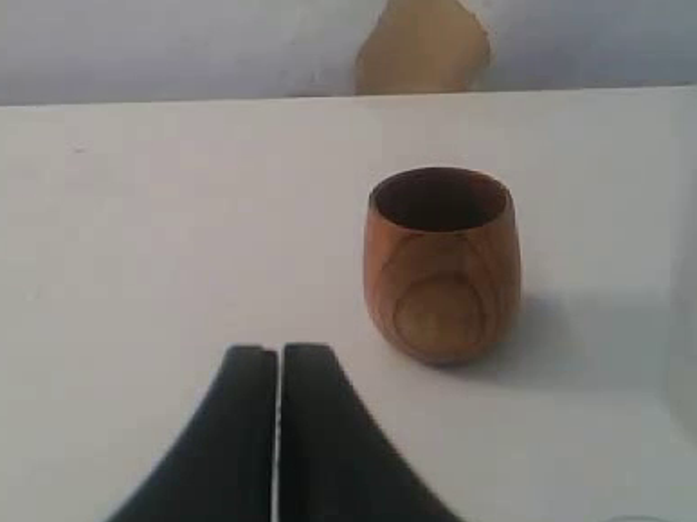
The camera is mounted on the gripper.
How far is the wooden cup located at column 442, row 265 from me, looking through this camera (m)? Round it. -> Somewhere near 0.40 m.
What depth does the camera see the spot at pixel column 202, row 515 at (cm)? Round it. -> It's about 8 cm away.
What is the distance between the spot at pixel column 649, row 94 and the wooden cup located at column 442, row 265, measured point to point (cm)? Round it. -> Approximately 40 cm.
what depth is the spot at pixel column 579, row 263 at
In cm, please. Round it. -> It's roughly 52 cm from the lens.
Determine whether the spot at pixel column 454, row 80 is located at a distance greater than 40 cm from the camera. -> yes
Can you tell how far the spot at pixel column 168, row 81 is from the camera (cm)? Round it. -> The spot at pixel column 168, row 81 sits about 81 cm away.
